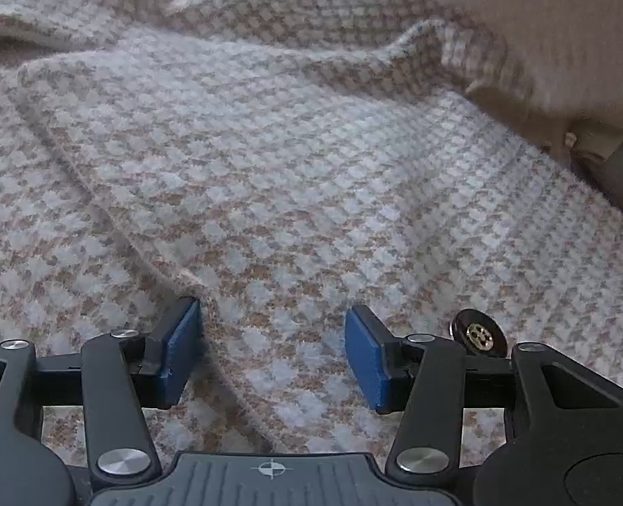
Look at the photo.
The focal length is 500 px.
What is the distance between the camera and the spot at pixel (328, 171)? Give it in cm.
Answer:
23.5
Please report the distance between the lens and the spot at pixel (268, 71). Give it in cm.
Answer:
29.6
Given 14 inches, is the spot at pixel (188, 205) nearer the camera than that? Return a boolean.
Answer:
true
